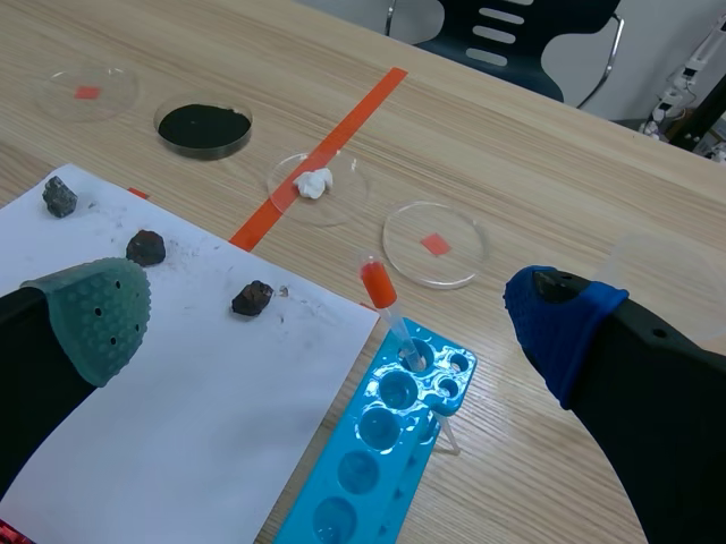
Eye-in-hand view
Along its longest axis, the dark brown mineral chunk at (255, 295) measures 27 mm.
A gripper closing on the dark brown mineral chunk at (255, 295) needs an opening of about 19 mm.
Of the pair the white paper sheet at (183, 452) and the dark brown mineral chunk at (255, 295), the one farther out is the dark brown mineral chunk.
